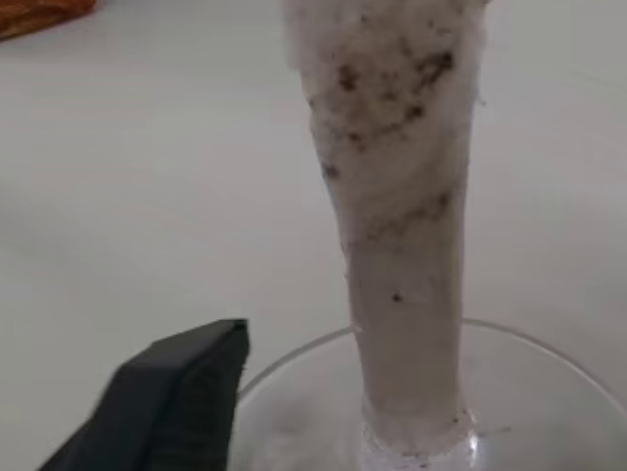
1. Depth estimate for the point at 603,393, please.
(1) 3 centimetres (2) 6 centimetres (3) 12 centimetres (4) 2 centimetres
3
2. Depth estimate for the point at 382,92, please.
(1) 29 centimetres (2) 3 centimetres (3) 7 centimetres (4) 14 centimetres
3
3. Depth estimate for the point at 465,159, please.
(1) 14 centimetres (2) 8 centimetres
2
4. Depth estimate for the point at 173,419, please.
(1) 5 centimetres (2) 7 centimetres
2
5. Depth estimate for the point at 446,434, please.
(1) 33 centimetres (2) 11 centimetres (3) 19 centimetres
2
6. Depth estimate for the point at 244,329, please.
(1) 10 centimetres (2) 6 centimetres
1
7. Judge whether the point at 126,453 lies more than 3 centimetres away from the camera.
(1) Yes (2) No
1
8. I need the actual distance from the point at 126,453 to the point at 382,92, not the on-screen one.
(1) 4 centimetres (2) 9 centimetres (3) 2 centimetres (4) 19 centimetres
1
